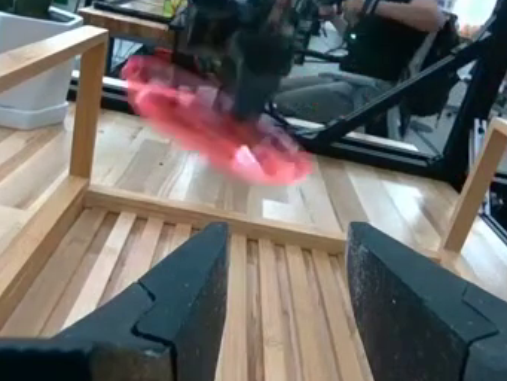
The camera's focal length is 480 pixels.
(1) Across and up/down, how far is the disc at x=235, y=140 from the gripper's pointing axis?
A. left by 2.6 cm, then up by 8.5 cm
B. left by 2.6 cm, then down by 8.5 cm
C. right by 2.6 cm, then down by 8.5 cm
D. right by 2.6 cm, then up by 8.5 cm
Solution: B. left by 2.6 cm, then down by 8.5 cm
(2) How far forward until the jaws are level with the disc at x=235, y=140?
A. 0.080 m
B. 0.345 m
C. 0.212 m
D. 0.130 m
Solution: B. 0.345 m
